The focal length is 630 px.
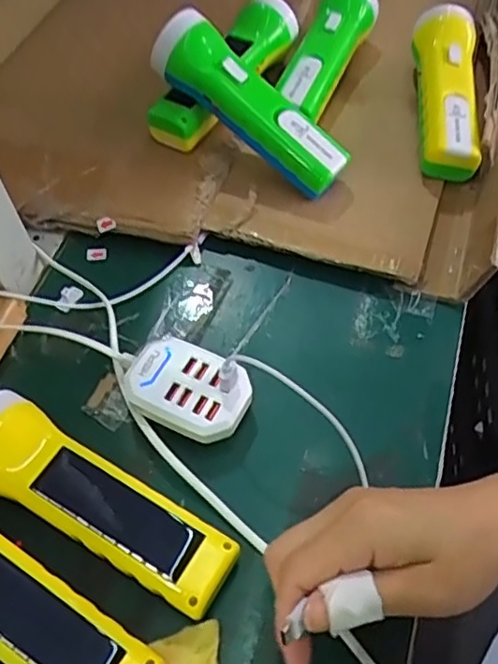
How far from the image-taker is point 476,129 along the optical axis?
490 millimetres

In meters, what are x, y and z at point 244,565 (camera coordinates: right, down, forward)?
(-0.002, 0.128, 0.343)

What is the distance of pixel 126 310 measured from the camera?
44.1 centimetres

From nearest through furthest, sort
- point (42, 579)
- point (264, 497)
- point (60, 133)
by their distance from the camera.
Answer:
point (42, 579) < point (264, 497) < point (60, 133)

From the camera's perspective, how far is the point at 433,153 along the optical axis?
47.7cm

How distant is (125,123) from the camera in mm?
522

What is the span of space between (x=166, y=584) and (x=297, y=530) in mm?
74

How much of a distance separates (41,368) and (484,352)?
1.755 ft

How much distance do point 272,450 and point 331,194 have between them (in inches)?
8.50

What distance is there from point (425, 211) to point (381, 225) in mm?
37

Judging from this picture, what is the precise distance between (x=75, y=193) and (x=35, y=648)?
0.33 meters

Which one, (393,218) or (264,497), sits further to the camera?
(393,218)

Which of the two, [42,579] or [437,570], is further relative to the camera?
[42,579]

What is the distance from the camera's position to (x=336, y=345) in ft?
1.40

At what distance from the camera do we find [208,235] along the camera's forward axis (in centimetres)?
47.0

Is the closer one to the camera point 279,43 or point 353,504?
point 353,504

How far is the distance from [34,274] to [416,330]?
0.896ft

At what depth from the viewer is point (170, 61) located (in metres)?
0.47

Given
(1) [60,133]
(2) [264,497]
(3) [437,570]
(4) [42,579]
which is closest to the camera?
(3) [437,570]

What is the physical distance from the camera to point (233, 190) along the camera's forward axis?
1.596 ft

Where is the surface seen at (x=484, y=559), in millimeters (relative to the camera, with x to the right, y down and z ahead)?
(100, 97, 263)

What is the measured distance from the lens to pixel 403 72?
0.57 metres

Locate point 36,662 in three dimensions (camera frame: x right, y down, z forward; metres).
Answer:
(-0.098, 0.152, 0.290)
